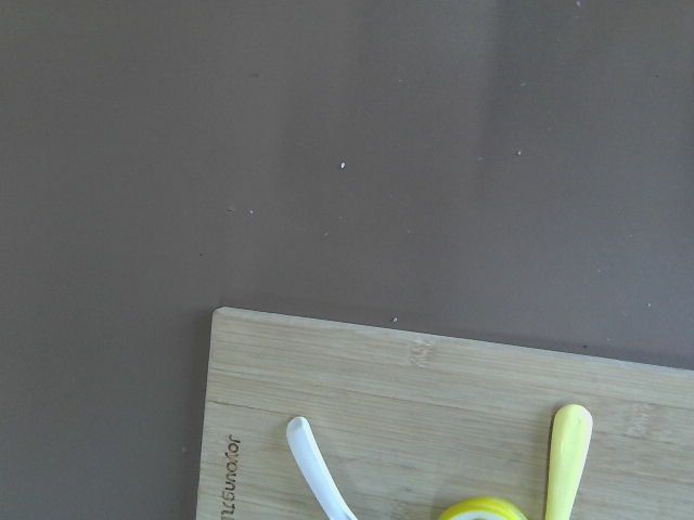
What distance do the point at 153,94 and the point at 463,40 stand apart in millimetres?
217

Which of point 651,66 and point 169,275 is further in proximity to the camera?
point 169,275

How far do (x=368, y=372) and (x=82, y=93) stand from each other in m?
0.29

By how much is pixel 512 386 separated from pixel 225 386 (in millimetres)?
189

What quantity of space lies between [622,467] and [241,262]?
0.28m

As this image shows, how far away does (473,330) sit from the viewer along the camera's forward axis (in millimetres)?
327

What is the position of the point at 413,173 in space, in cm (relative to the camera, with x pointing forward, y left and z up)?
(32.9, -4.3, 5.6)

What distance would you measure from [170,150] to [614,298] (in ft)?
1.03

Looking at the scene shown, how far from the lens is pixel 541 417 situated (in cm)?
30.8

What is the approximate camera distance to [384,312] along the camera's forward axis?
337 millimetres

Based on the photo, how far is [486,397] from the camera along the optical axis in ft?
1.03

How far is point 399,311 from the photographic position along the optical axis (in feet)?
1.10

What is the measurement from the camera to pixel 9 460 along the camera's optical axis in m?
0.40

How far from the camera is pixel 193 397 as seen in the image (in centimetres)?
36.6

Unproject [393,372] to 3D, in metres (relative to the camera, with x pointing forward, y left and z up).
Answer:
(0.322, -0.029, -0.073)

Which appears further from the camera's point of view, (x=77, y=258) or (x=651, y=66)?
(x=77, y=258)

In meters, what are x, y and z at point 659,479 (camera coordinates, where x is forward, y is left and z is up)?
(0.298, -0.186, -0.132)

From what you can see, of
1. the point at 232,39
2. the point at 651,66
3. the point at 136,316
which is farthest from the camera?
the point at 136,316

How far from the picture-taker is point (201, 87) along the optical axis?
0.35 m

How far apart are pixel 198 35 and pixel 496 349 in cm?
29.1

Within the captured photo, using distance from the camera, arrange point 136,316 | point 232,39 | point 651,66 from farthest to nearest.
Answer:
point 136,316 > point 232,39 > point 651,66

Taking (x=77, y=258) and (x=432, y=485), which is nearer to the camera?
(x=432, y=485)

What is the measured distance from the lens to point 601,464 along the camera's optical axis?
0.30 m
